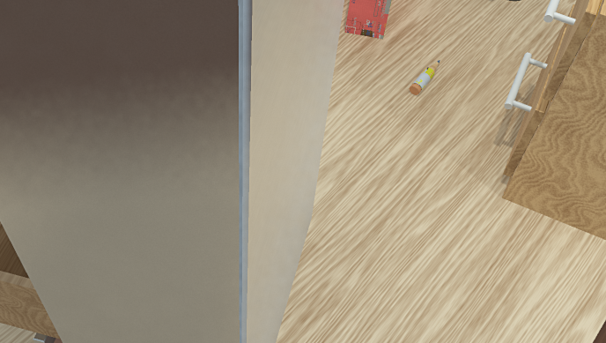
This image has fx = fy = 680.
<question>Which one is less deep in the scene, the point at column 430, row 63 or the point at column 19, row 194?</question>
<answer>the point at column 19, row 194</answer>
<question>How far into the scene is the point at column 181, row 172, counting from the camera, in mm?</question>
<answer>about 338 mm</answer>
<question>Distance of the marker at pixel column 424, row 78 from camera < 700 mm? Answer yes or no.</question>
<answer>no</answer>
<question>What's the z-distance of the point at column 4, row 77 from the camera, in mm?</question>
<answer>about 313 mm</answer>
